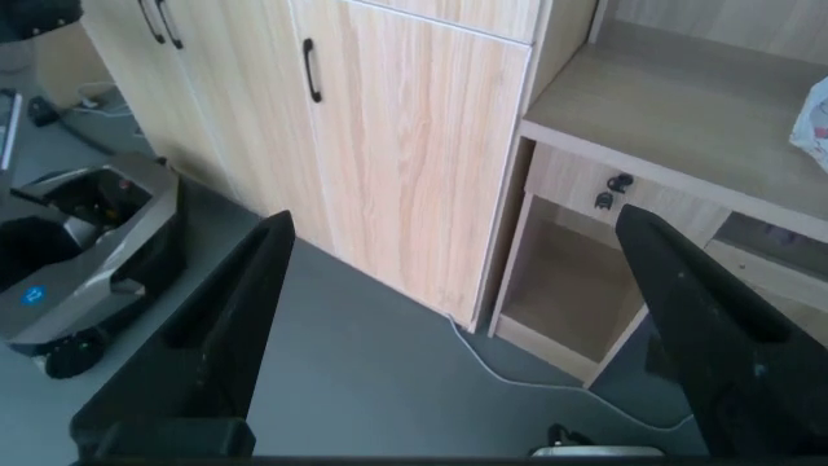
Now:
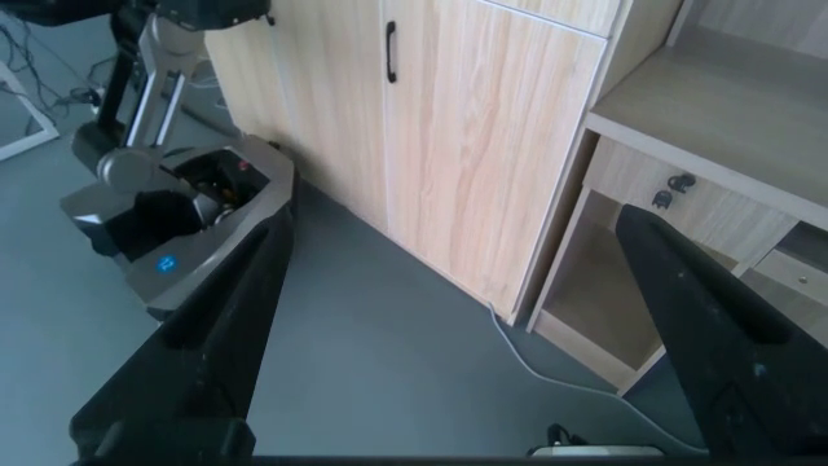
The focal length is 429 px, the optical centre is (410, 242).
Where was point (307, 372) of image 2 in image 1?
[265, 415]
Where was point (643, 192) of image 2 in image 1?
[585, 194]
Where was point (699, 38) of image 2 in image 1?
[617, 31]
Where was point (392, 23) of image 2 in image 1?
[309, 41]
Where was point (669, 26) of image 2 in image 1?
[589, 23]
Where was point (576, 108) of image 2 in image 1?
[509, 116]
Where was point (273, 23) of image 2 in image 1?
[181, 46]
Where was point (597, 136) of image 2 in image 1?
[532, 143]
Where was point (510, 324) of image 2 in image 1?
[471, 331]
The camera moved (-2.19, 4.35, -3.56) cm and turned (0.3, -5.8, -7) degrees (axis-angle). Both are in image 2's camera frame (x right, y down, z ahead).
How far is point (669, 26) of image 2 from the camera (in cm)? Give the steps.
Same point in image 1: (589, 23)
Lens distortion: small
Corrected for the turn = (589, 23) rotated by (-0.3, 5.8, 7) degrees = (669, 42)
Parallax in y = 42 − 26 = 16 px
Pixels from centre = 42 − 242 = -200 px
Depth = (focal length × move down − pixels from centre × move ahead) / parallax = (429 × 4.35 − (-200) × (-3.56)) / 16 = (1866.15 − 712) / 16 = 1154.15 / 16 = 72.1 cm
